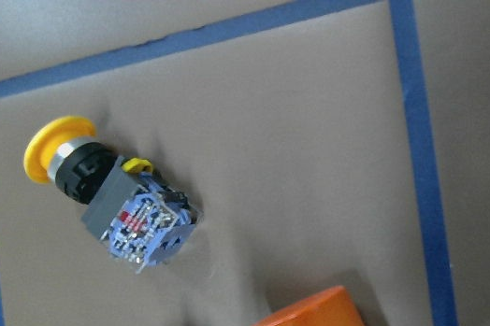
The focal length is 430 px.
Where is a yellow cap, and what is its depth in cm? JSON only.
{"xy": [63, 130], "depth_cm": 19.6}
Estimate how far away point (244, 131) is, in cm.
20.4
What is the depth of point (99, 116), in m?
0.223
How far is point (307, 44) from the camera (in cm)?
19.6
